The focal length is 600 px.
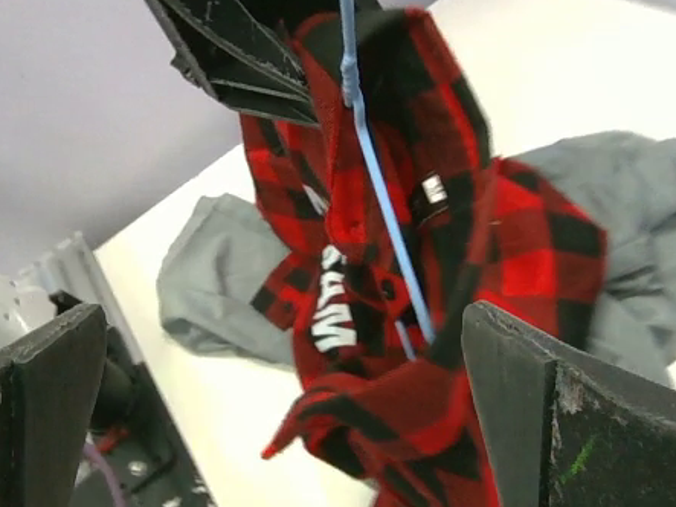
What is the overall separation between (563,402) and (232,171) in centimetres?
71.9

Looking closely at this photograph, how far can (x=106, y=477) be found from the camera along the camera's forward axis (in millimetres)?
556

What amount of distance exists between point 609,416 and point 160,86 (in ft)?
2.451

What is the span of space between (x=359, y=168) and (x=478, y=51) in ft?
1.911

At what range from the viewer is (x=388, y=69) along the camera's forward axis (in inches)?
9.52

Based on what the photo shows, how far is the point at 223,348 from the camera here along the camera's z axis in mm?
608

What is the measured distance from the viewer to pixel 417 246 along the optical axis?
26.8 centimetres

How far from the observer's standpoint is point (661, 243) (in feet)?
1.678

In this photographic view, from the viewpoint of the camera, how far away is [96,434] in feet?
1.914

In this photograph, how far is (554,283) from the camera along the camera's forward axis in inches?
16.80

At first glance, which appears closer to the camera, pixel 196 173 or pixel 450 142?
pixel 450 142

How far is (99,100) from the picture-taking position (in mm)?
710

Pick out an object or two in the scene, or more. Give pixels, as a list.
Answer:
- shirt [435,304]

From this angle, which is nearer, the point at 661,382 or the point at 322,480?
the point at 661,382

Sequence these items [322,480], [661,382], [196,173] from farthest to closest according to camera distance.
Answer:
[196,173]
[322,480]
[661,382]

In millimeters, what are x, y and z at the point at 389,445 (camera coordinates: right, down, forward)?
(23, 86, 273)

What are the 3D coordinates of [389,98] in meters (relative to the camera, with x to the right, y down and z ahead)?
(0.021, -0.063, 0.248)

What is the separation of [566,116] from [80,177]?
58.5cm
